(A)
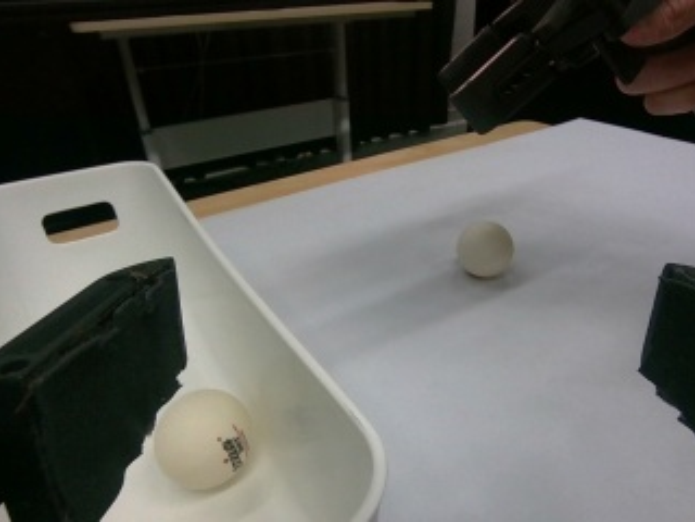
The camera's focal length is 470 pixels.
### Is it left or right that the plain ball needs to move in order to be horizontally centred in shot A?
left

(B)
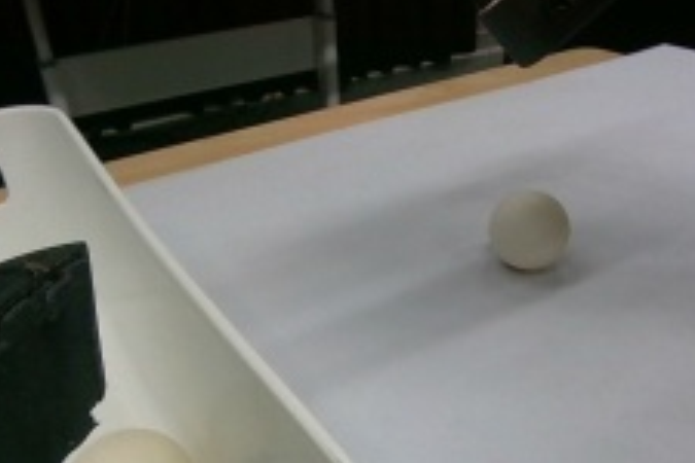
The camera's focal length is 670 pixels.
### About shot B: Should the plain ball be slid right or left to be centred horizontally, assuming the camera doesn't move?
left

